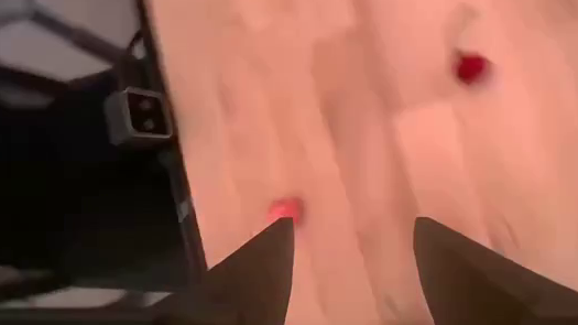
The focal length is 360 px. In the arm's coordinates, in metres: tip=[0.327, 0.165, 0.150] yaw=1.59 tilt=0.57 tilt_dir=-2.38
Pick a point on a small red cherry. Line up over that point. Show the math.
Small red cherry: at (471, 66)
Spot straight below the gripper: (428, 202)
Offset right in the image ≈ 0.031 m
Offset up in the image ≈ 0.093 m
Image right, in the arm's axes = (cos(yaw), sin(yaw)) = (cos(1.59), sin(1.59)) = (-0.019, 1.000)
Image up, in the arm's axes = (-sin(yaw), cos(yaw)) = (-1.000, -0.019)
Move = offset right × image right + offset up × image up = 0.031 × (-0.019, 1.000) + 0.093 × (-1.000, -0.019) = (-0.094, 0.029) m
New position = tip + move = (0.327, 0.165) + (-0.094, 0.029) = (0.233, 0.194) m
Distance to move = √((-0.094)² + 0.029²) = 0.098 m
Lined up to begin with (within 0.02 m)? 0.098 ≥ 0.02, so no
